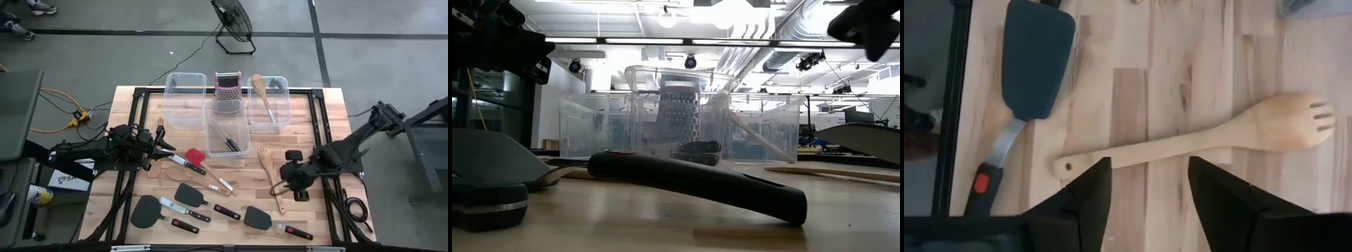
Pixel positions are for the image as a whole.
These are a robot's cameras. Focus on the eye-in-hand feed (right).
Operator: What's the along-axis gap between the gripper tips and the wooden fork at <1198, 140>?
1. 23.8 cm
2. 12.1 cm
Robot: 2.
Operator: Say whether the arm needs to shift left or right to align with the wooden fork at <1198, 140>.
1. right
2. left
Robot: 1.
